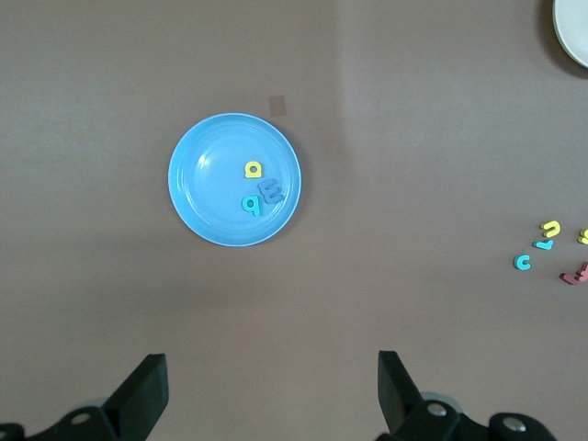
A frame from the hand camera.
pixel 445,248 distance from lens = 57.1 cm
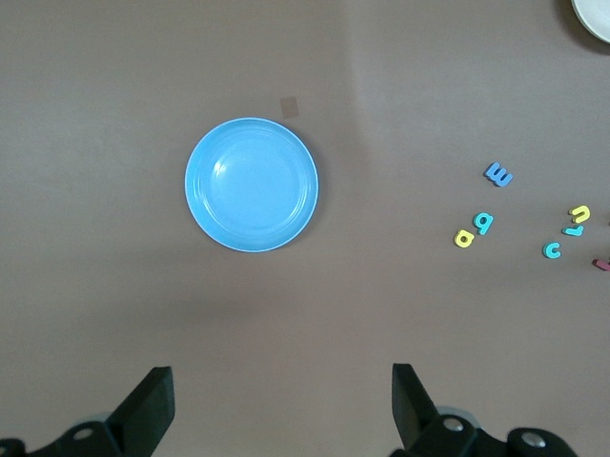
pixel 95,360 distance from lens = 62.0 cm
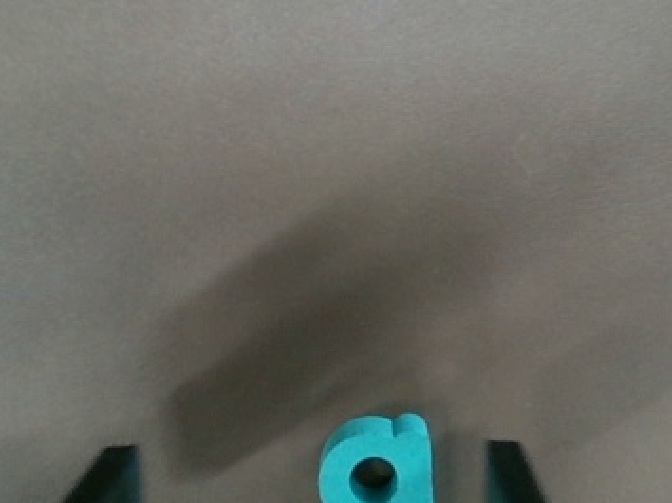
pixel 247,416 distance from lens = 16.4 cm
